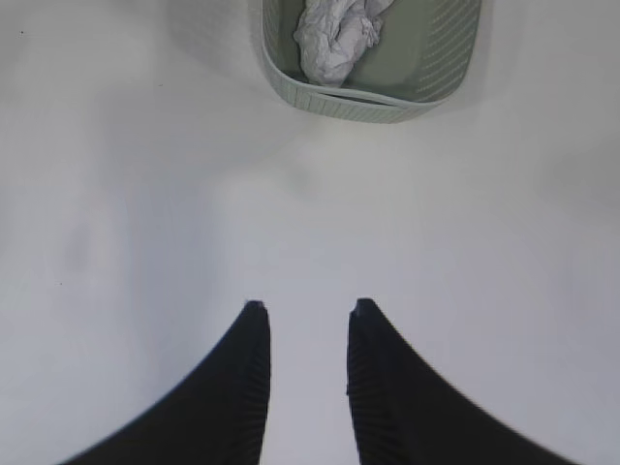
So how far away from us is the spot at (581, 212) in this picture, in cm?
The spot at (581, 212) has a depth from the camera of 43.1 cm.
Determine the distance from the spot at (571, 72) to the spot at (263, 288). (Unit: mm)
The vector from the spot at (571, 72) to the spot at (263, 288) has a length of 343 mm.
